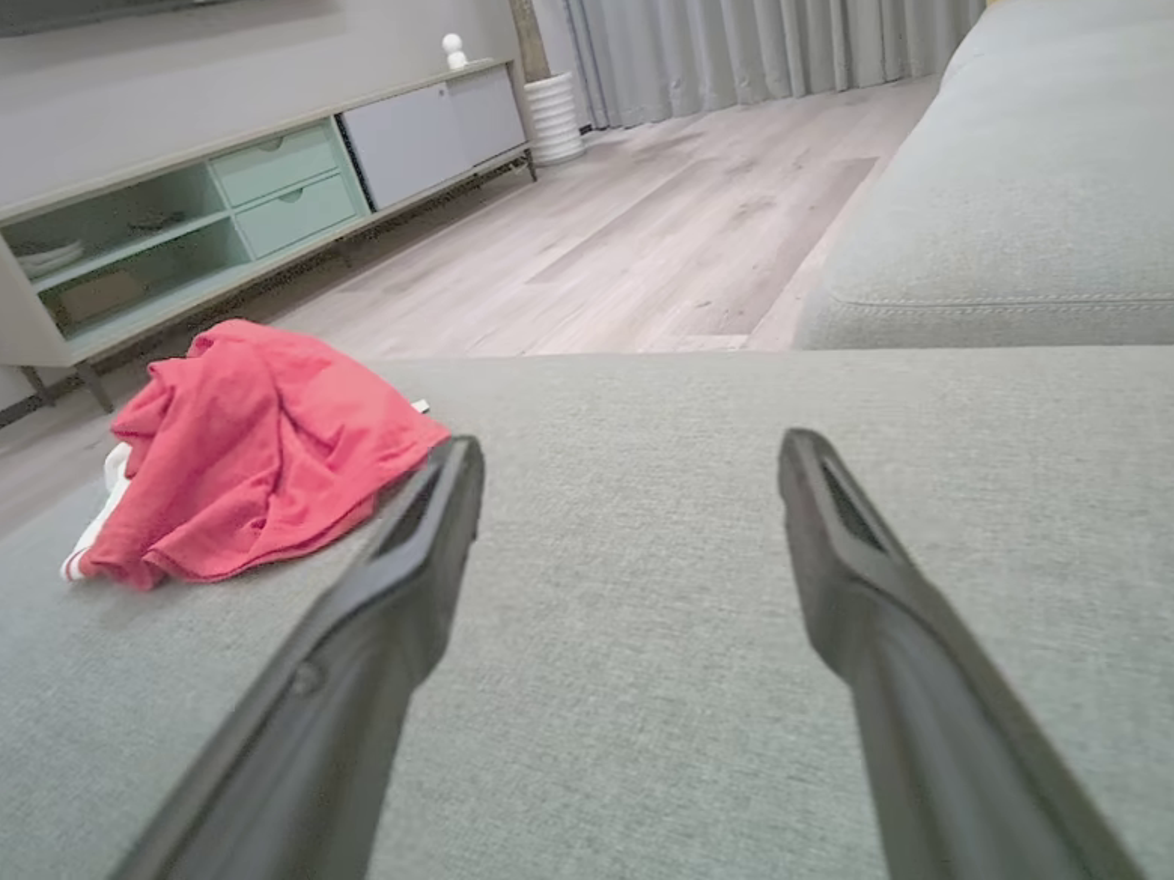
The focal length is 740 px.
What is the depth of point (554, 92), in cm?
316.4
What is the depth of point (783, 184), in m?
2.14
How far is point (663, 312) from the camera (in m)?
1.52
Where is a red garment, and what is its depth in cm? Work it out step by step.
Pixel: (268, 430)
Opposite edges: (122, 581), (343, 355)
Apparent size = sqrt((343 - 122)^2 + (581 - 355)^2) = 316 px
True size ≈ 17.9 cm
Distance from the camera = focal length * true size / apparent size = 740 * 17.9 / 316 = 41.9 cm
